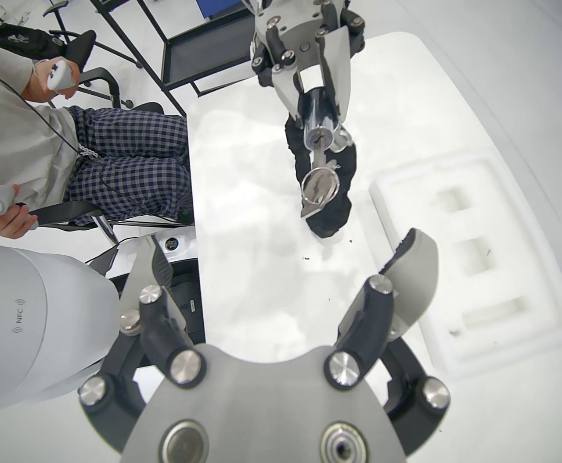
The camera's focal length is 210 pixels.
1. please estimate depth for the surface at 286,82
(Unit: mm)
It's roughly 151 mm from the lens.
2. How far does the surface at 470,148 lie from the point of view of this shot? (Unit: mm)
Maybe 355 mm.
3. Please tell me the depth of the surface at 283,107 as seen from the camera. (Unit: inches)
The depth is 19.0 in.
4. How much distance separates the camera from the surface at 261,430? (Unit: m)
0.047 m.
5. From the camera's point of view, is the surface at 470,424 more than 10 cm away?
yes
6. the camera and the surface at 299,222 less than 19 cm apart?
no
